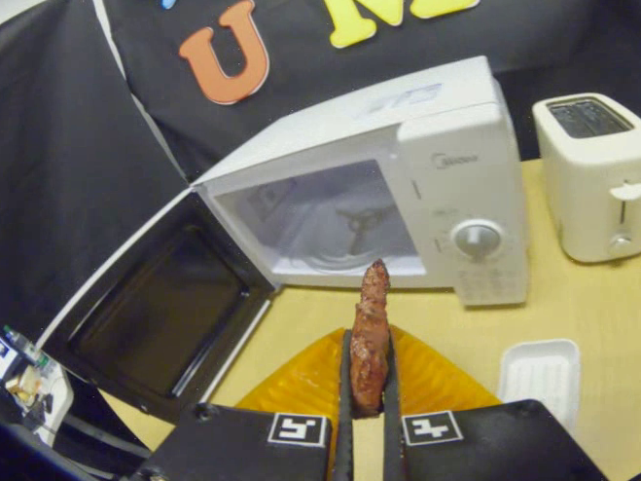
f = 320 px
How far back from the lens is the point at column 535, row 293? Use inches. 11.7 inches.
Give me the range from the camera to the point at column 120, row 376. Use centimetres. 28.7 centimetres.
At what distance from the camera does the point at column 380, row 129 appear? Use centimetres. 24.0 centimetres.
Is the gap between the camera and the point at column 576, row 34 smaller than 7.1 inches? No.
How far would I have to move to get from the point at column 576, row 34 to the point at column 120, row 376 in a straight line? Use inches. 39.5 inches.
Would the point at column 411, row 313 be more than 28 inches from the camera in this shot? No.
